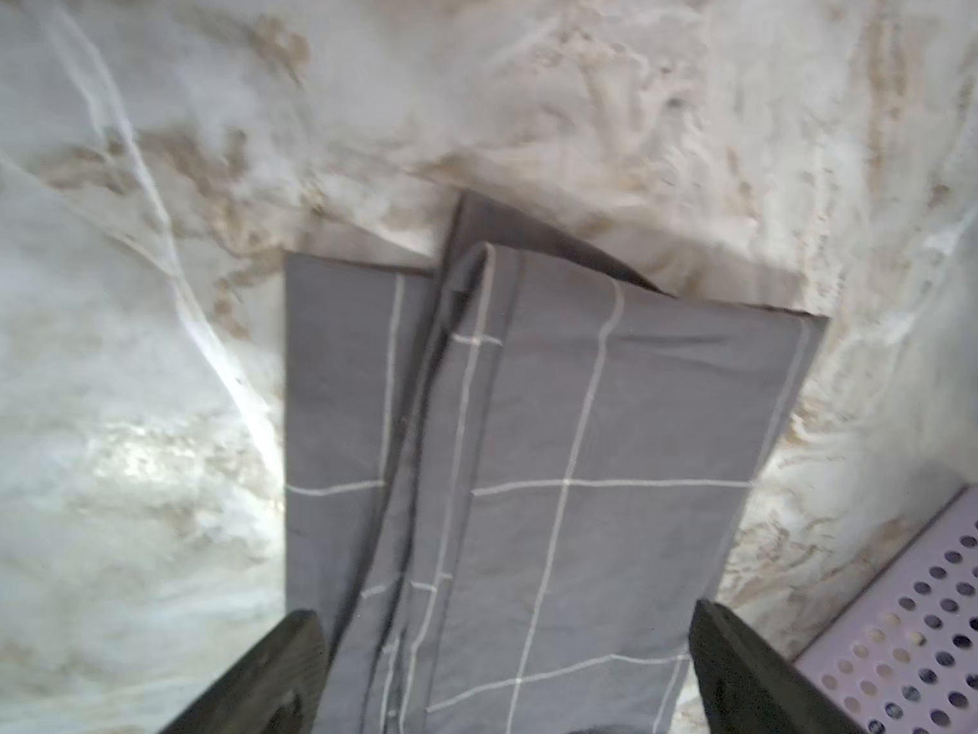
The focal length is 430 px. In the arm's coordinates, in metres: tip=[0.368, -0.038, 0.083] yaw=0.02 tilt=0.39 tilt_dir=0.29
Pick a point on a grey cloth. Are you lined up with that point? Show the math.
Grey cloth: pixel (534, 417)
Where the gripper would land: (448, 479)
Offset right in the image ≈ 0.030 m
Offset up in the image ≈ 0.016 m
Image right, in the arm's axes = (cos(yaw), sin(yaw)) = (cos(0.02), sin(0.02)) = (1.000, 0.020)
Image up, in the arm's axes = (-sin(yaw), cos(yaw)) = (-0.020, 1.000)
Move = offset right × image right + offset up × image up = 0.030 × (1.000, 0.020) + 0.016 × (-0.020, 1.000) = (0.030, 0.017) m
Goal = tip + move = (0.368, -0.038) + (0.030, 0.017) = (0.398, -0.021) m
Length of the move = √(0.030² + 0.017²) = 0.034 m
Lined up (within 0.02 m)? 0.034 ≥ 0.02, so no
